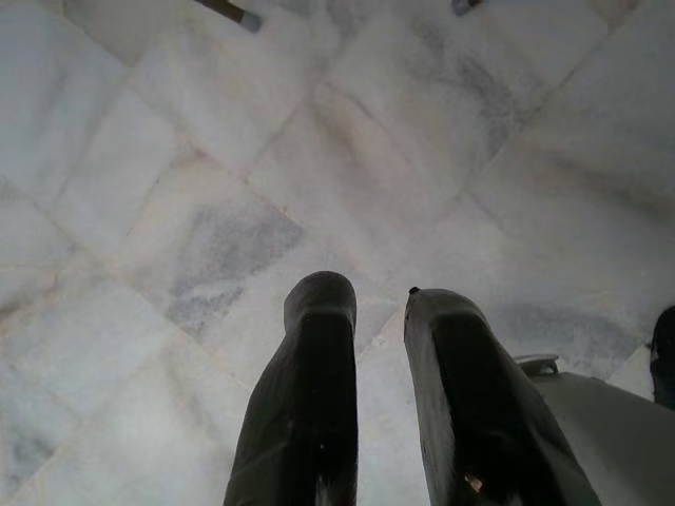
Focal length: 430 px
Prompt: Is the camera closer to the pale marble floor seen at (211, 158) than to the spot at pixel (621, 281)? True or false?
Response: false

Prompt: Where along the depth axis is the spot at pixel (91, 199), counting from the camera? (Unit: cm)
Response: I'd say 72.5 centimetres.

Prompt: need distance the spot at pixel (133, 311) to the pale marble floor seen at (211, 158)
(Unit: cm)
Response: My estimate is 28.6 centimetres.

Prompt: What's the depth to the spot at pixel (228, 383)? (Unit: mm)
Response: Somewhere near 677 millimetres.

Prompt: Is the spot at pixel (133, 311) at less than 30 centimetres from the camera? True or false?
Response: false

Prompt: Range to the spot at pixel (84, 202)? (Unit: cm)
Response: Somewhere near 72.7 centimetres.

